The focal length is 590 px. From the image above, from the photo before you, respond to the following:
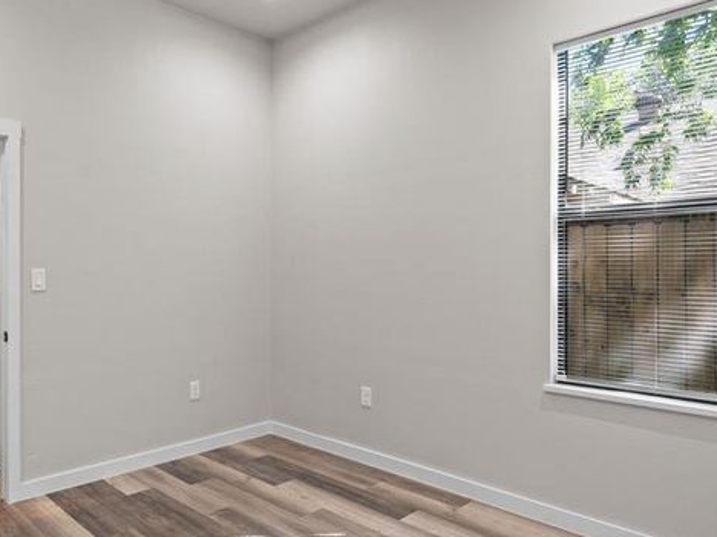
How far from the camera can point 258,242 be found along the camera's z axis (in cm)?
457

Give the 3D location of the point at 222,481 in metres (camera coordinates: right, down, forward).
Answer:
(-0.86, 1.32, 3.60)

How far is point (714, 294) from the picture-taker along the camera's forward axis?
287cm

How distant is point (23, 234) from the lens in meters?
3.15

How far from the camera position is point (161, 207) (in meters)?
3.88

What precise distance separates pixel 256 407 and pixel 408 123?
2.40 m

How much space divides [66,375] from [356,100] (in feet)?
8.57

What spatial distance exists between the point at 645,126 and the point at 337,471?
2.61 meters

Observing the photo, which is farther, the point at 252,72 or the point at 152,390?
the point at 252,72

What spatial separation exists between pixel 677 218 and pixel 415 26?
6.14 ft

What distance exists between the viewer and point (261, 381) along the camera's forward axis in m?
4.59

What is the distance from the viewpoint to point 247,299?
14.8 ft

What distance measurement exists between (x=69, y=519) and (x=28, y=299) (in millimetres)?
1233

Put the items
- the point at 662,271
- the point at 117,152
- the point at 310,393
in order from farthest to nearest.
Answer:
the point at 310,393 > the point at 117,152 > the point at 662,271

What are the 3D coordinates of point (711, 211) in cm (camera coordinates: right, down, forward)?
(150, -25, 287)

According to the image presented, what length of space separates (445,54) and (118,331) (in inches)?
104

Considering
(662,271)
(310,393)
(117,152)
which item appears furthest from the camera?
(310,393)

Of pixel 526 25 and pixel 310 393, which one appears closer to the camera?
pixel 526 25

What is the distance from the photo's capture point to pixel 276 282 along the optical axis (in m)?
4.66

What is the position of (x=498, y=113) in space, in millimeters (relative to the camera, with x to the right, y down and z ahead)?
(739, -860, 3448)

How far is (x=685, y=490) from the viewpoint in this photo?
2.87m

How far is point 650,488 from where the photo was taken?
9.71 feet
